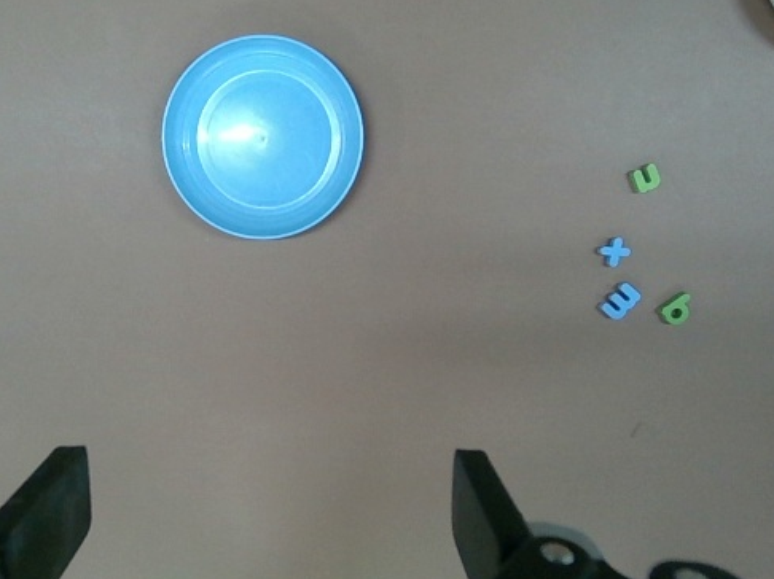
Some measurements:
From where the picture was taken, the blue plate near (263, 132) is about twenty-five inches away.
The physical width of the blue plate near (263, 132) comes out to eight inches.
